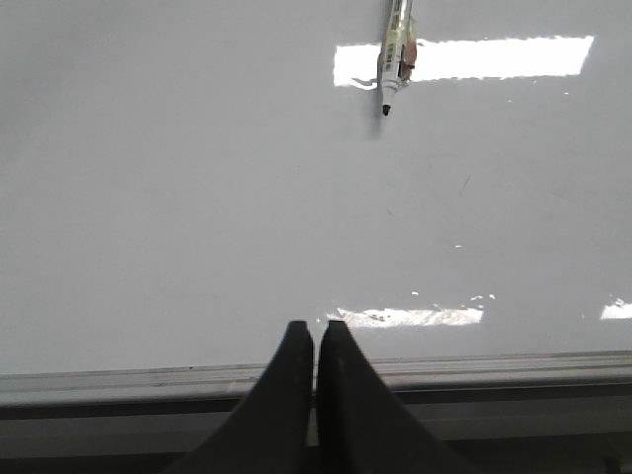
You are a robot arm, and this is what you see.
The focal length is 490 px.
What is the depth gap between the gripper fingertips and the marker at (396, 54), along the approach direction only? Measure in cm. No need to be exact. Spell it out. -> Twenty-nine centimetres.
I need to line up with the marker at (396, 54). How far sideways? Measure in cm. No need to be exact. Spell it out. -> Seven centimetres right.
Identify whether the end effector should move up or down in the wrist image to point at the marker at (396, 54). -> Up.
